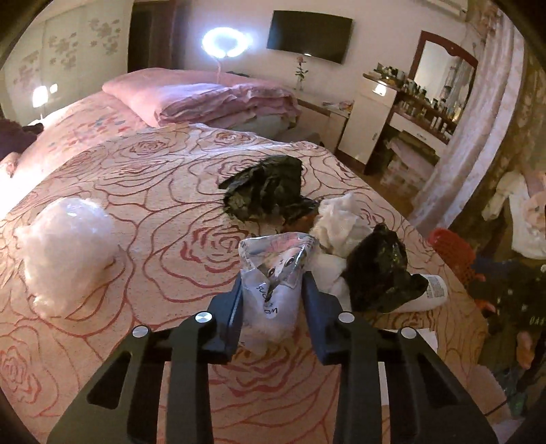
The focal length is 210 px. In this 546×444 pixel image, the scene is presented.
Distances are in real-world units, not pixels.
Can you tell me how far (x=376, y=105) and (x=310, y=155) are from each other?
137.8 centimetres

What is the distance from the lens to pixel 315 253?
13.4cm

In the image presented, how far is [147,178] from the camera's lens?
213mm

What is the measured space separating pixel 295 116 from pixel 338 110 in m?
0.555

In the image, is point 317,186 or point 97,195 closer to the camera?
point 97,195

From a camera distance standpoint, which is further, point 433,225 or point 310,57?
point 310,57

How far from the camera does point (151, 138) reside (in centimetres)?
31.6

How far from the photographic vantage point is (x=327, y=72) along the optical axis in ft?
5.314

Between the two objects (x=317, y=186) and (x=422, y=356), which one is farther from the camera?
(x=317, y=186)

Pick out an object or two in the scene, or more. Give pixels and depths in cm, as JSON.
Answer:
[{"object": "printed plastic wrapper", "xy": [273, 270], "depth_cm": 11.2}, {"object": "bed", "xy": [137, 191], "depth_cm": 19.4}]

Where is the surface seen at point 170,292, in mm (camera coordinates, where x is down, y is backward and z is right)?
(47, -133, -73)

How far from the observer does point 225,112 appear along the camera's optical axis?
2.461 ft

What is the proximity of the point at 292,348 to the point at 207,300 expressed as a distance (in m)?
0.067

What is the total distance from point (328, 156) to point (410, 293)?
275 millimetres

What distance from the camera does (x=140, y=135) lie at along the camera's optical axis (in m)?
0.317

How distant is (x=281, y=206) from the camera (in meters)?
0.177

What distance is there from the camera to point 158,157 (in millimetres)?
263

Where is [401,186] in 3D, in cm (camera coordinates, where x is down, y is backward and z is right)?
(-33.1, -145.8, 104.5)
